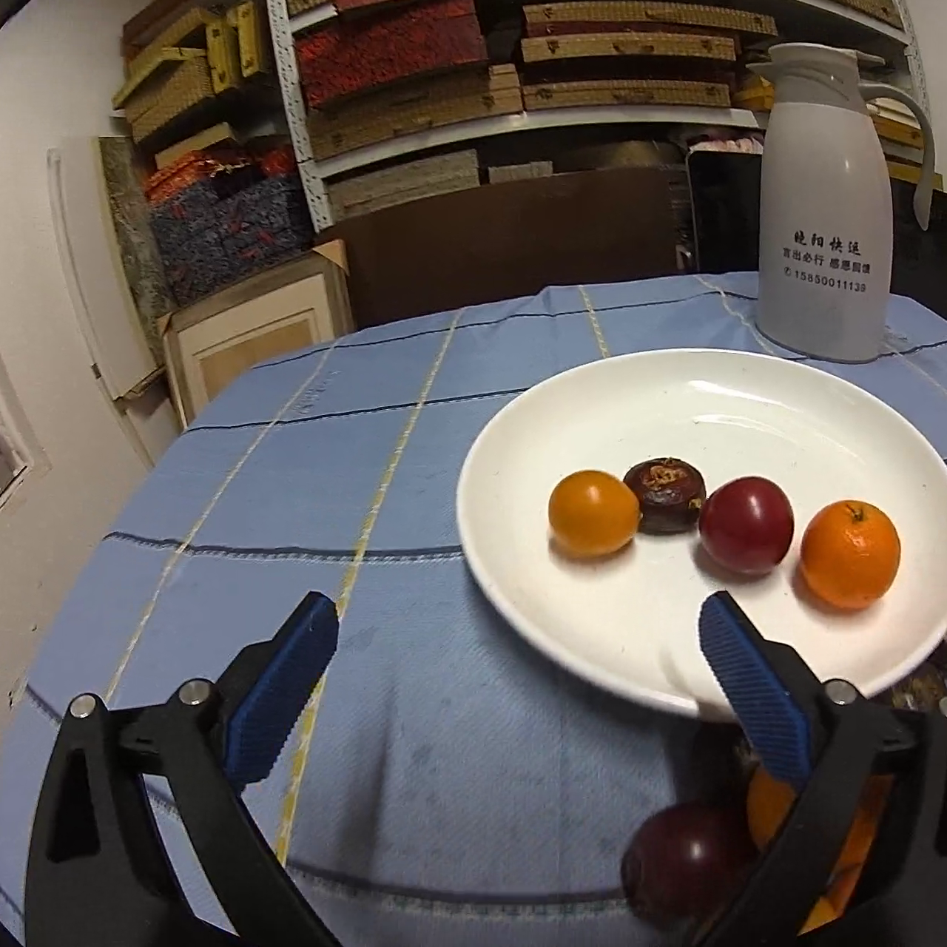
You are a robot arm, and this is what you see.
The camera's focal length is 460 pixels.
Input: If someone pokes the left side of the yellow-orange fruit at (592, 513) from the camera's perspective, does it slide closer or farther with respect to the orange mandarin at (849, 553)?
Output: closer
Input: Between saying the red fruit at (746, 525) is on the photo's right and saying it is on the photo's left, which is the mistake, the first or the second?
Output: the second
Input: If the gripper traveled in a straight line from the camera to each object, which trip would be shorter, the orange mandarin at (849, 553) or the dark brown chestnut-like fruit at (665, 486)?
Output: the orange mandarin
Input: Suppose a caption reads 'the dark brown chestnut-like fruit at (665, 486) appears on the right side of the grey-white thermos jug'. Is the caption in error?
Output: yes
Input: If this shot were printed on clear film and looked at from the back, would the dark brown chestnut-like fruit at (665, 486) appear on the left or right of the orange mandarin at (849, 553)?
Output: right
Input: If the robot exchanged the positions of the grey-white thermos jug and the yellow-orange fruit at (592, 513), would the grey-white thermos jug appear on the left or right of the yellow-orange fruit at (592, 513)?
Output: left
